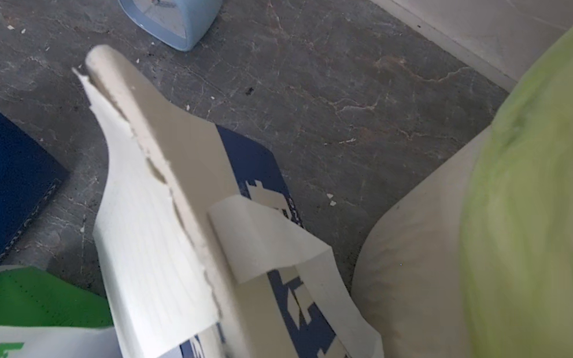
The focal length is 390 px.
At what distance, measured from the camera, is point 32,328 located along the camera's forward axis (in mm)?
159

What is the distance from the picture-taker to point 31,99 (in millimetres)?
366

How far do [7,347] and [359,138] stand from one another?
1.040ft

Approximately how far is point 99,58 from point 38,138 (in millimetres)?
324

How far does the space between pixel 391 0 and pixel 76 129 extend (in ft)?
1.189

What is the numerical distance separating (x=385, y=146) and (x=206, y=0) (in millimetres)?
215

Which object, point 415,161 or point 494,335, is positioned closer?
point 494,335

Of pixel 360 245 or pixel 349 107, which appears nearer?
pixel 360 245

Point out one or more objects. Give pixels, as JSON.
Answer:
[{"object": "receipt", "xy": [152, 264]}]

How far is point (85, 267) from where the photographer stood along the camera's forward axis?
33.3 cm

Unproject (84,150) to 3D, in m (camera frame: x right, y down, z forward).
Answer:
(-0.192, -0.025, 0.359)

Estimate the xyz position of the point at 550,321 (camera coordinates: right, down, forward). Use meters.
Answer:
(0.063, 0.031, 0.097)

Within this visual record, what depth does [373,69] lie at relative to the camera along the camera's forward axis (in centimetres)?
41.3

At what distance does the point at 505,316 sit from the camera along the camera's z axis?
11.4cm

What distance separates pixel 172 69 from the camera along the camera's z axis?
39.0 cm

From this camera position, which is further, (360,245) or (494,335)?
(360,245)

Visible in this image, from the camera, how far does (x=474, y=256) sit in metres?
0.136

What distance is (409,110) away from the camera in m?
0.405
